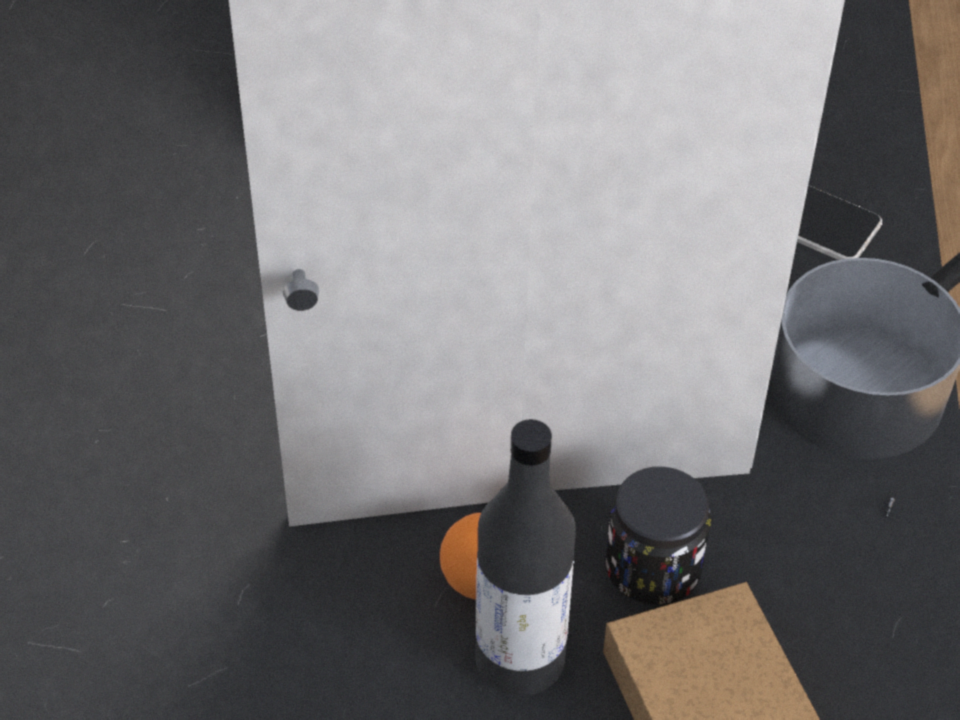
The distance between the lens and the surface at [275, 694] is 154 cm.
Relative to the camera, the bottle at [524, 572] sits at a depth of 141 cm.
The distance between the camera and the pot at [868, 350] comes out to 179 cm.
